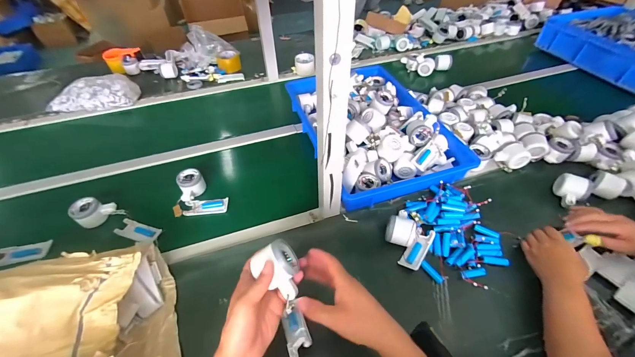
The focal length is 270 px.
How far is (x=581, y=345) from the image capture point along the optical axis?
15.24 inches

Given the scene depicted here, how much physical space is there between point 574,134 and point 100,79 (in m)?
1.586

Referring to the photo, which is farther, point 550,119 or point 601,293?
point 550,119

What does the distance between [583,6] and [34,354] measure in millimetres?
2716

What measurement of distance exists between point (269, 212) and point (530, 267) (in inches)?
30.62

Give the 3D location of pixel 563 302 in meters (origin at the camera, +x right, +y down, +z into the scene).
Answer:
(0.402, 0.203, 0.442)

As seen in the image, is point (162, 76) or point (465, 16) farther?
point (465, 16)

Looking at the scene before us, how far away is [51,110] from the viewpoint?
1001mm

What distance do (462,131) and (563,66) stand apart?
0.866 meters

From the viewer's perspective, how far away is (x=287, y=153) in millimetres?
1039

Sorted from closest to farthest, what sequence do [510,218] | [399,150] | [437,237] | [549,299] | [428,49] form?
[549,299]
[437,237]
[399,150]
[510,218]
[428,49]

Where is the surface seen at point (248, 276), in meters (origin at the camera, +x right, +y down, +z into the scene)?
(-0.102, 0.144, 0.396)

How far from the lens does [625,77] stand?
101.2 centimetres

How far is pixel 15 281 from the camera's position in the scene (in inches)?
15.35

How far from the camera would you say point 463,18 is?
1480mm

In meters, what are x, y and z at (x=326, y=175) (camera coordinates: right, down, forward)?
(0.017, -0.006, 0.523)

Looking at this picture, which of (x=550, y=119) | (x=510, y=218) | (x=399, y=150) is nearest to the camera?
(x=399, y=150)

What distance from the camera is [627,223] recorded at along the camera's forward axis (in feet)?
1.797

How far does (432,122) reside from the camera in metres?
0.713

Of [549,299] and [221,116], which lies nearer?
[549,299]

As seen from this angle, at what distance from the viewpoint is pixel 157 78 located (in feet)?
3.909

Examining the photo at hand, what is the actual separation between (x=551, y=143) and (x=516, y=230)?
0.891ft

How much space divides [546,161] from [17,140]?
1994 mm
